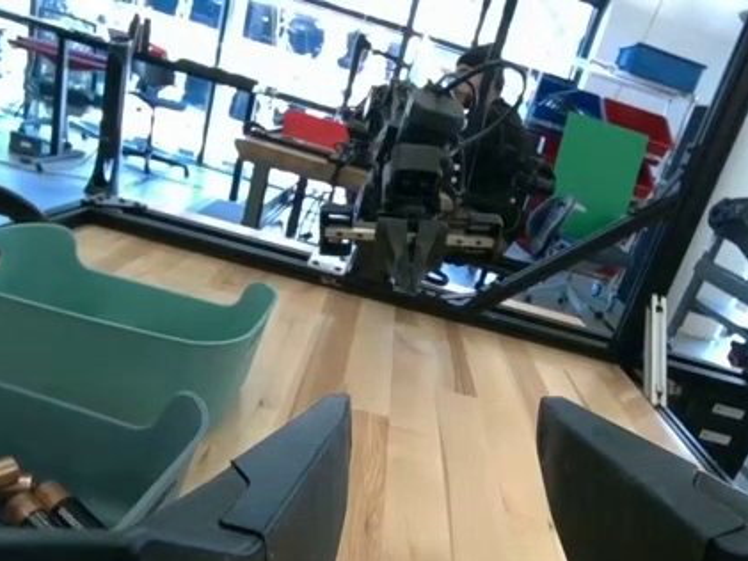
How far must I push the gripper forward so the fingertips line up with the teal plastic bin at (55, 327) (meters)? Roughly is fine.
0.21
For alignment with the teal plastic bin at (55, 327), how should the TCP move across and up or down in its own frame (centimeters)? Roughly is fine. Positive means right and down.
(-20, 6)
